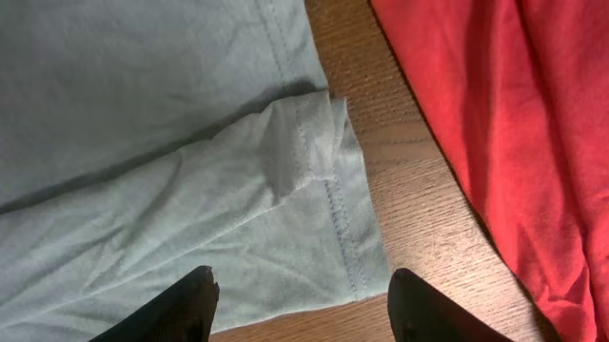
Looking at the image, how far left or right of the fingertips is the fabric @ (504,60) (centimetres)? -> 9.2 right
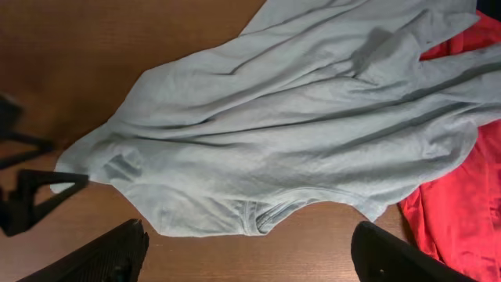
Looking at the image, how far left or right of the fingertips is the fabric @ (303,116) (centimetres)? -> 8.2 right
